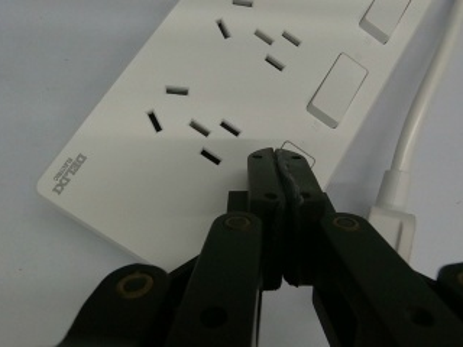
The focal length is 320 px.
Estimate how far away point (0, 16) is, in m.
0.13
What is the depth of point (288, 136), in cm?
11.7
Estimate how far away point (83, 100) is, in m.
0.13
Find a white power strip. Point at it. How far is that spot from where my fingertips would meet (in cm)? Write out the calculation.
Where the fingertips would meet: pixel (279, 179), depth ~ 11.2 cm
White power strip: pixel (255, 75), depth ~ 11.7 cm
Ahead = object depth - fingertip depth = 11.7 - 11.2 = 0.5 cm
Right of the fingertips ~ -0.9 cm
Down from the fingertips ~ -3.8 cm
Total distance = sqrt(ahead**2 + right**2 + down**2) = sqrt(0.5**2 + (-0.9)**2 + (-3.8)**2) = 3.9 cm
